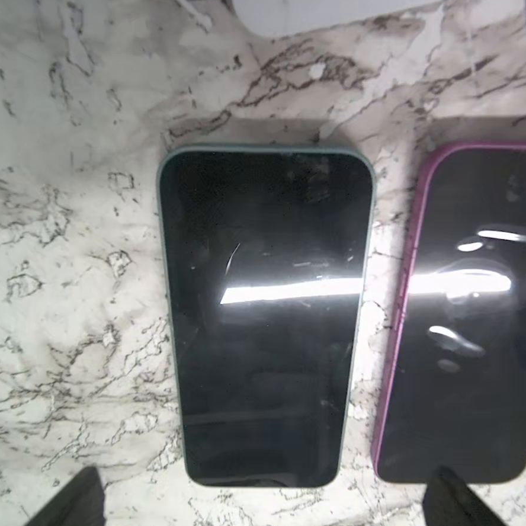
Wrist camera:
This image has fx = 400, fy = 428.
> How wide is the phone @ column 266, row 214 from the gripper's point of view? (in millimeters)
The phone @ column 266, row 214 is approximately 70 mm in width.
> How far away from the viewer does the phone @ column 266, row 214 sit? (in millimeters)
The z-distance from the camera to the phone @ column 266, row 214 is 133 mm.
